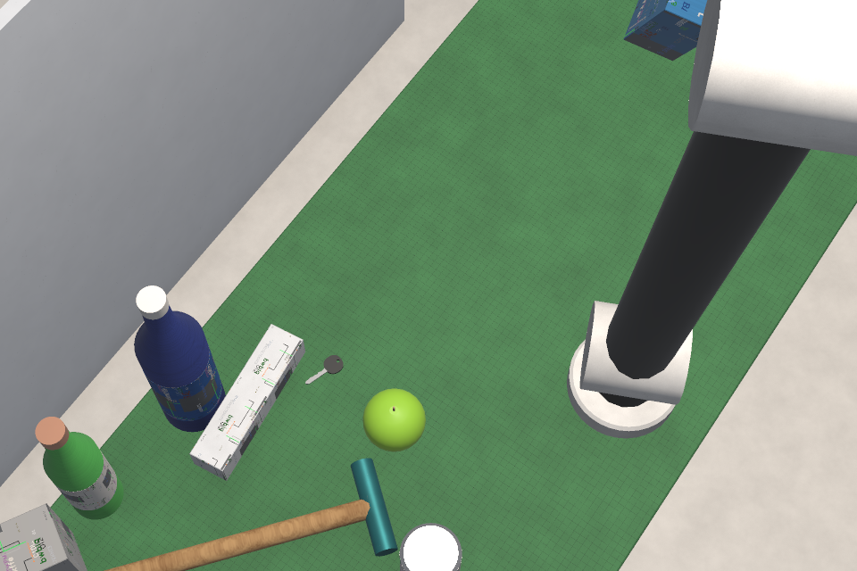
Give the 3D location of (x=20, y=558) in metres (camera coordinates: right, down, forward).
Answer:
(-0.426, 0.285, 1.421)

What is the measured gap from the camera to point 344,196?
1.750 metres

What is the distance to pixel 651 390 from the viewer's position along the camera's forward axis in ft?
4.957

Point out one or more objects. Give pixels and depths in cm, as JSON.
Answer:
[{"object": "box", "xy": [248, 402], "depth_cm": 158.8}, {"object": "key", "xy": [328, 368], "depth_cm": 164.7}]

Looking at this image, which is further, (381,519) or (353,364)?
(353,364)

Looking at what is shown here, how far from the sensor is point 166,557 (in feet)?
5.008

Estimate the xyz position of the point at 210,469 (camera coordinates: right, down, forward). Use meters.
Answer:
(-0.254, 0.214, 1.580)

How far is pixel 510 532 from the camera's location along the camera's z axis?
156.8cm

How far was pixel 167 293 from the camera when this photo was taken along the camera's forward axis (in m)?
2.353

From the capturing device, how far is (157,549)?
5.100 feet

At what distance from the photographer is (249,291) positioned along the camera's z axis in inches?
66.60

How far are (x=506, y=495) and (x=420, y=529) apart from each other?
0.174 m

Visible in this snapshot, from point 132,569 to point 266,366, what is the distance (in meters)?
0.277

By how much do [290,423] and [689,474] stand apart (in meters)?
0.863

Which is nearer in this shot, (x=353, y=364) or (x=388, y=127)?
(x=353, y=364)

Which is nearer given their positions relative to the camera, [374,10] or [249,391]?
[249,391]

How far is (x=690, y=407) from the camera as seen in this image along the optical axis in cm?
163.5

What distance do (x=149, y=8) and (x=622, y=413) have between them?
0.811 meters
